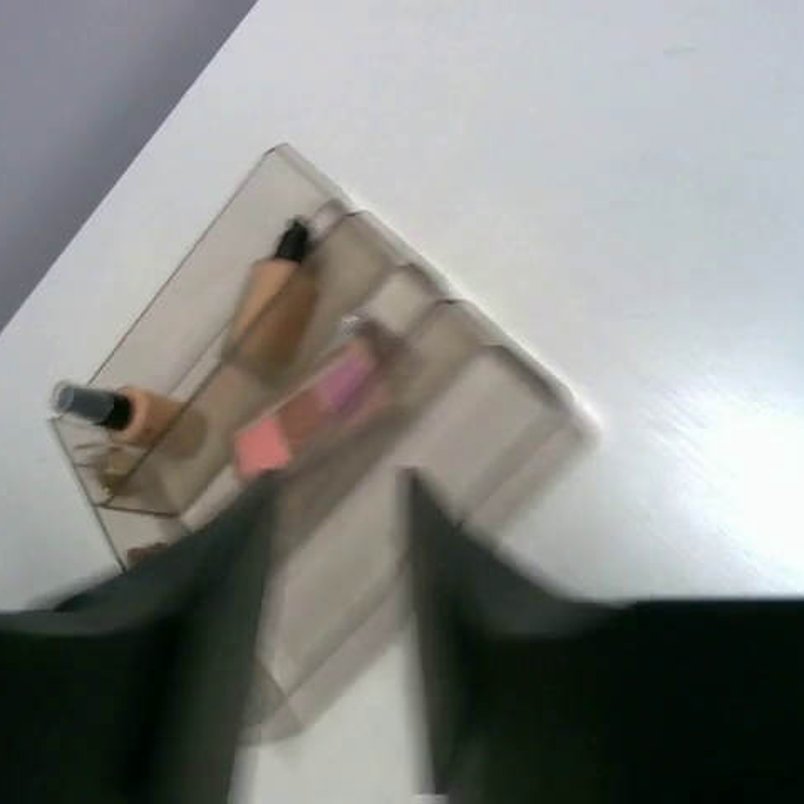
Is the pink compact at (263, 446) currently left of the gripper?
yes
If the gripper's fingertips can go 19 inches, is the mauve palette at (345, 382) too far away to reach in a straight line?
no
